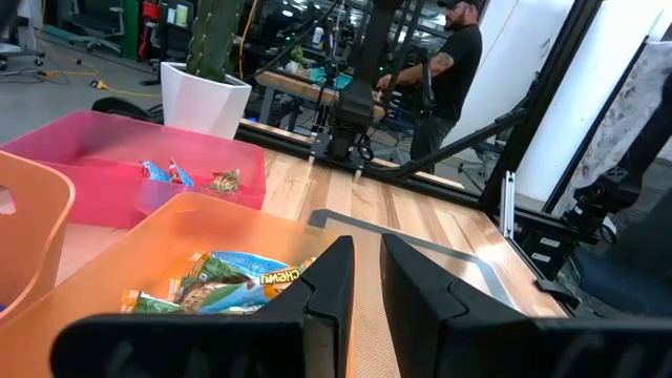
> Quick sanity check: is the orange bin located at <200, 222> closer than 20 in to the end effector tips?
Yes.
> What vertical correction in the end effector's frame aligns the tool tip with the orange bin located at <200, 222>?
3.8 in down.
